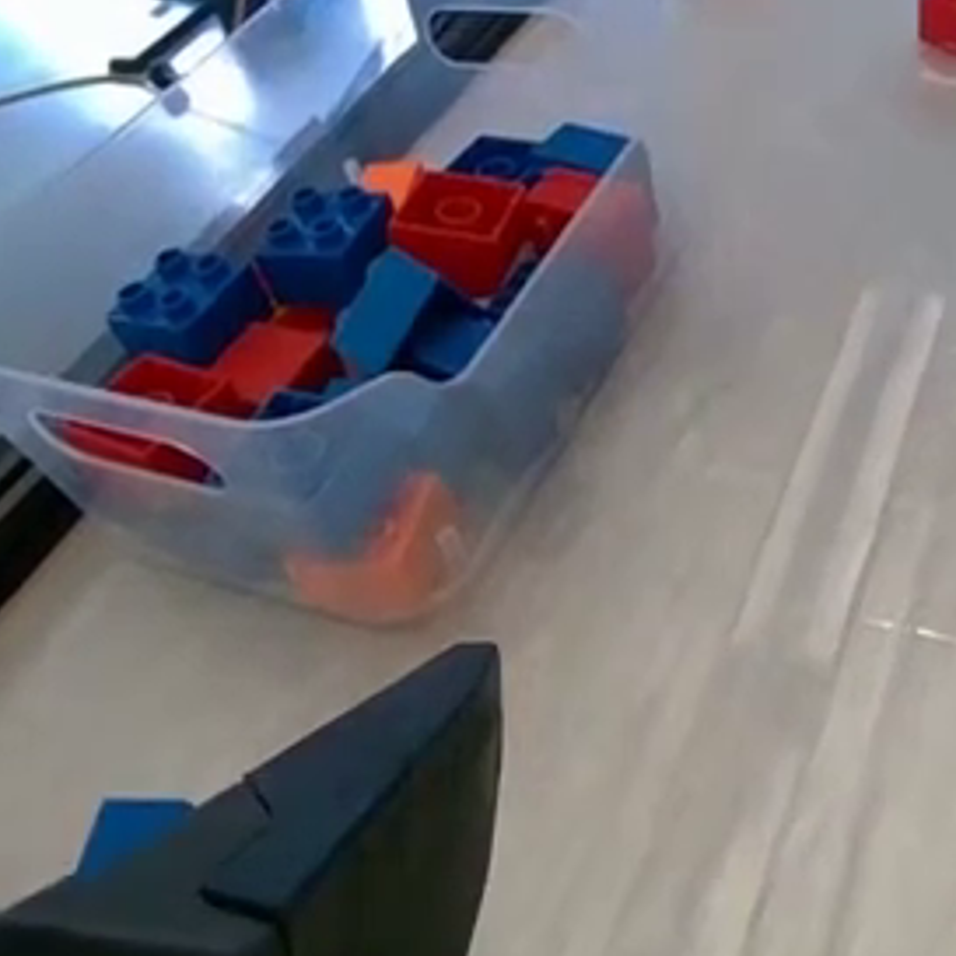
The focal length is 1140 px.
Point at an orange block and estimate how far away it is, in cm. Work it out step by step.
Location: (379, 586)
Edges: (320, 609), (456, 516)
Apparent span = √((456 - 320)² + (609 - 516)²) = 165 px
True span ≈ 4.2 cm
Depth = focal length × true span / apparent span = 1140 × 4.2 / 165 = 29.0 cm
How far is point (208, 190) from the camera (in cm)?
36.1
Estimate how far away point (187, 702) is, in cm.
28.7
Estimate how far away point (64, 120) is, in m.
2.465
